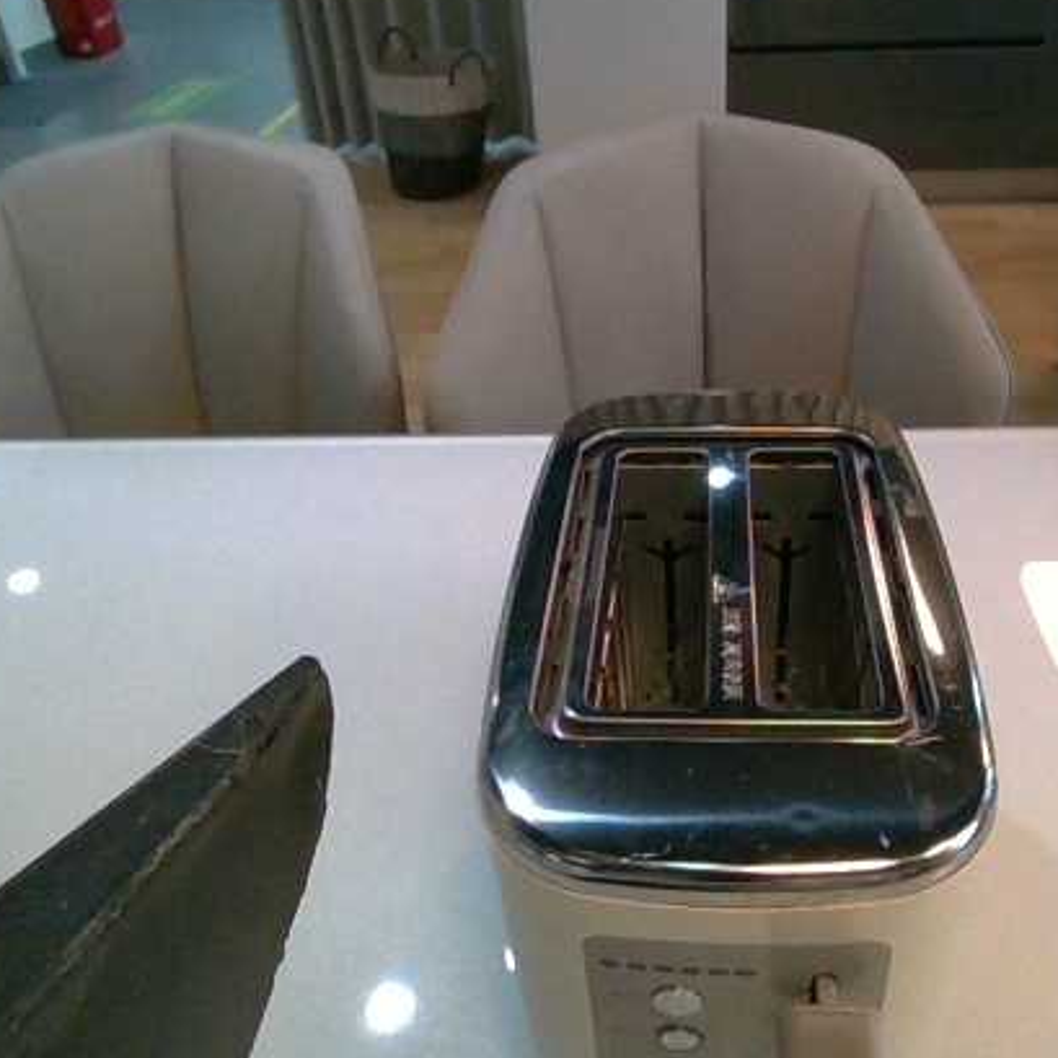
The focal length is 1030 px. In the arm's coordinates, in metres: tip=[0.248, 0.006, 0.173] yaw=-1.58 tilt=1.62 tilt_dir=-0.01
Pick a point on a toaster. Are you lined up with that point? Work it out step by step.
Toaster: at (733, 728)
Where the gripper would land if it went straight down: below the picture
Gap right in the picture ≈ 0.006 m
Gap up in the picture ≈ 0.147 m
Picture right, in the arm's axes = (cos(yaw), sin(yaw)) = (cos(-1.58), sin(-1.58)) = (-0.009, -1.000)
Picture up, in the arm's axes = (-sin(yaw), cos(yaw)) = (1.000, -0.009)
Move = gap right · picture right + gap up · picture up = 0.006 · (-0.009, -1.000) + 0.147 · (1.000, -0.009) = (0.147, -0.007) m
Target = tip + move = (0.248, 0.006) + (0.147, -0.007) = (0.395, -0.001) m
Distance to move = √(0.147² + (-0.007)²) = 0.147 m
Lined up (within 0.02 m)? 0.147 ≥ 0.02, so no
